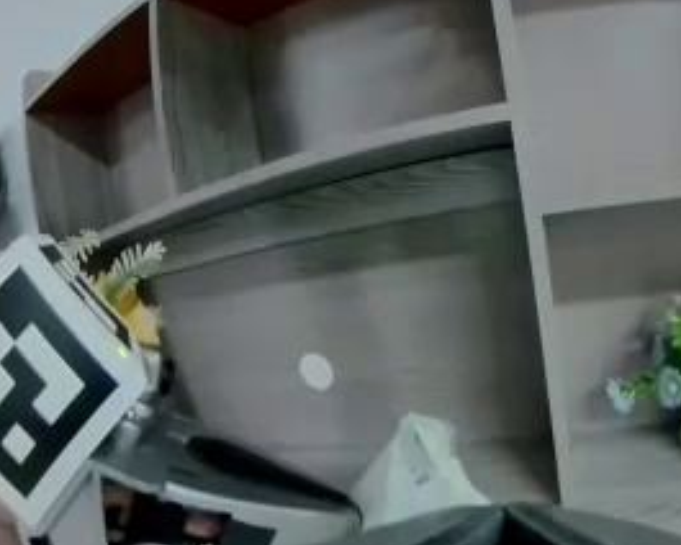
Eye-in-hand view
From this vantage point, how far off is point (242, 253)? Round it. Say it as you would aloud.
Twenty inches
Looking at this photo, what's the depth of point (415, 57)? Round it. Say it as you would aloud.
Fifteen inches
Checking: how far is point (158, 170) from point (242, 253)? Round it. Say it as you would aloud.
Seven inches
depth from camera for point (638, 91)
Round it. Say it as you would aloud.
Eleven inches
